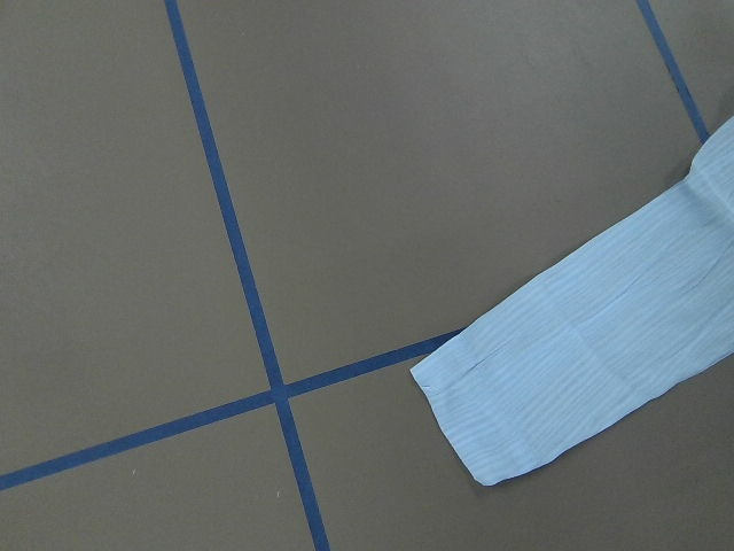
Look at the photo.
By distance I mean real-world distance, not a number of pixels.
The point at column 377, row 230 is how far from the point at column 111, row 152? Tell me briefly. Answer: Looks like 220 mm.
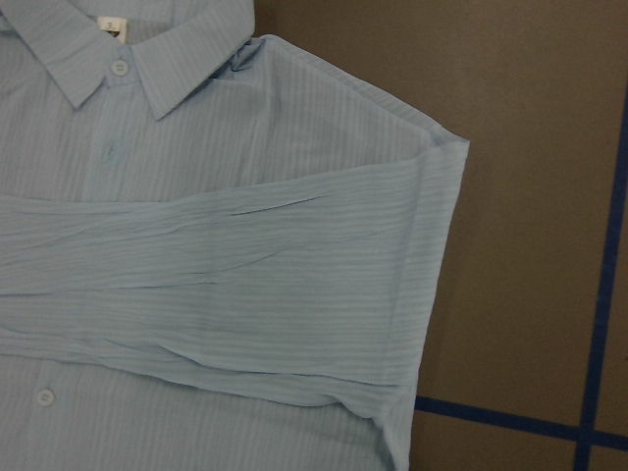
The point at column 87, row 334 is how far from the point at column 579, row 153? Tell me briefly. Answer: Looks like 385 mm.
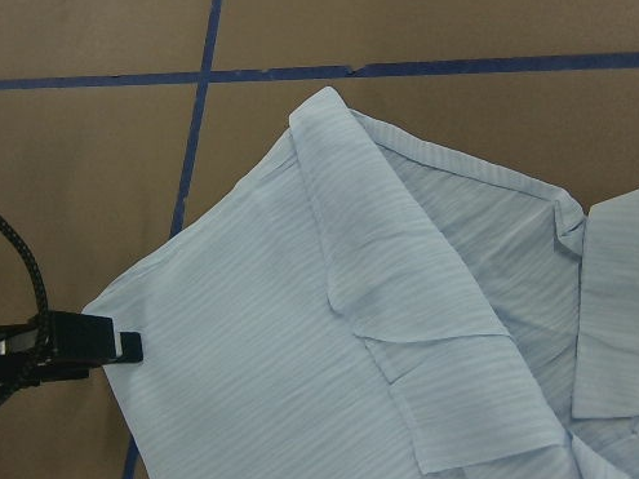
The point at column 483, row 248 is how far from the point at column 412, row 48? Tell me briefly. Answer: Looks like 148 mm.
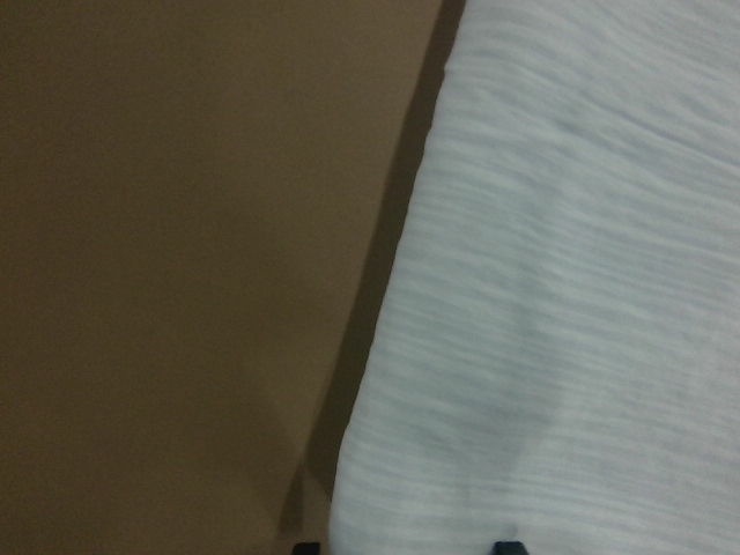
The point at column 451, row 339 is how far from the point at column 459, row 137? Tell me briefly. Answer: Looks like 58 mm.
